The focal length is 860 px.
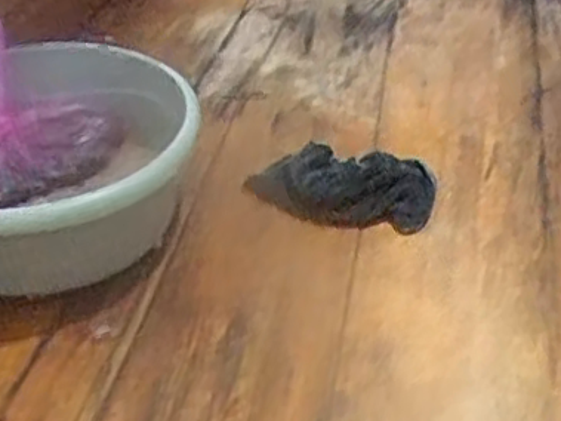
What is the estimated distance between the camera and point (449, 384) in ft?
2.40

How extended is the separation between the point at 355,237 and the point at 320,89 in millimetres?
368

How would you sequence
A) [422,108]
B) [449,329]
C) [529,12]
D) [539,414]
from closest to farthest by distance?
[539,414] → [449,329] → [422,108] → [529,12]

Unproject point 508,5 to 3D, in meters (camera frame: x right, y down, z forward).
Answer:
(0.375, -0.338, 1.378)

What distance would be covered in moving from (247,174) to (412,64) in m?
0.35

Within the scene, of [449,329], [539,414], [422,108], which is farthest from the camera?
[422,108]

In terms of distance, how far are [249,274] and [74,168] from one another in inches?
9.68

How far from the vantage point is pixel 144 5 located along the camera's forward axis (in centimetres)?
158.2

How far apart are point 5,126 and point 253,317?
383 mm

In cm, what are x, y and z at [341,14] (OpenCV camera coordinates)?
(10.3, -33.4, 144.5)

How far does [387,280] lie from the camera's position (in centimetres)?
86.8

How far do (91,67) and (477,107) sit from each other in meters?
0.51

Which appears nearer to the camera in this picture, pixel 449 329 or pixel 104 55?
pixel 449 329

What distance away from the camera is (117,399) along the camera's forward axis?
771 mm

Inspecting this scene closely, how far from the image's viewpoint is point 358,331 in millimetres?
816

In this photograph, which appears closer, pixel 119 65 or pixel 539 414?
pixel 539 414

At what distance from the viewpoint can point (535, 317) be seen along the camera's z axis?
0.76 m

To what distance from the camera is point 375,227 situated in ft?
3.05

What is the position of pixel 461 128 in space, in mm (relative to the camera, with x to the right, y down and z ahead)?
(238, -108, 1114)

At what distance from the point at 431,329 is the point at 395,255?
12.1 centimetres

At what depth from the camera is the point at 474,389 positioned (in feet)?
2.37

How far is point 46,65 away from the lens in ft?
3.54

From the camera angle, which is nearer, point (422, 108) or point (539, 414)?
point (539, 414)
